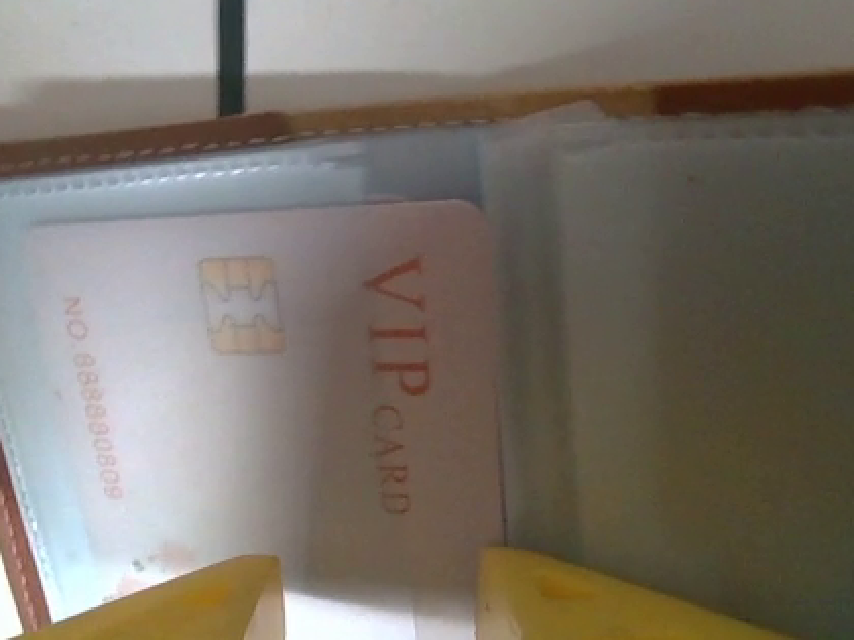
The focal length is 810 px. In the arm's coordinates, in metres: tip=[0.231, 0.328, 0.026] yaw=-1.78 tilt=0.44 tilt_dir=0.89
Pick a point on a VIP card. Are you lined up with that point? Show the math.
VIP card: at (322, 393)
Spot straight below the gripper: (390, 577)
Gap right in the picture ≈ -0.008 m
Gap up in the picture ≈ 0.024 m
Picture right, in the arm's axes = (cos(yaw), sin(yaw)) = (cos(-1.78), sin(-1.78)) = (-0.208, -0.978)
Picture up, in the arm's axes = (-sin(yaw), cos(yaw)) = (0.978, -0.208)
Move = gap right * picture right + gap up * picture up = -0.008 * (-0.208, -0.978) + 0.024 * (0.978, -0.208) = (0.025, 0.003) m
Target = tip + move = (0.231, 0.328) + (0.025, 0.003) = (0.256, 0.331) m
Length of the move = sqrt(0.025^2 + 0.003^2) = 0.025 m
Lined up (within 0.02 m)? 0.025 >= 0.02, so no
